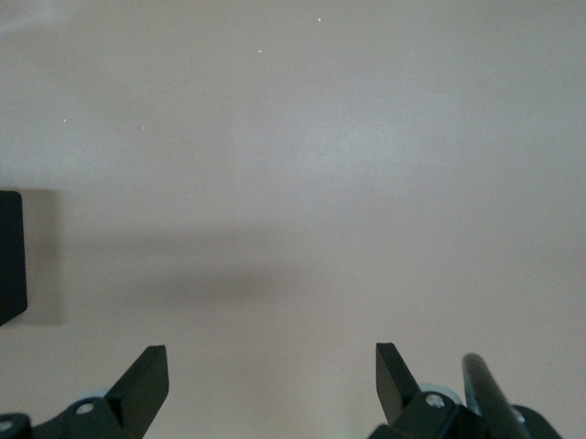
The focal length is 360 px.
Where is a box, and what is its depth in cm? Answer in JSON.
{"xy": [10, 257], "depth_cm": 59.5}
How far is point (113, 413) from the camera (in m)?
0.108
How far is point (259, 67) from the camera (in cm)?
60.0
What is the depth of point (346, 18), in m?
0.591
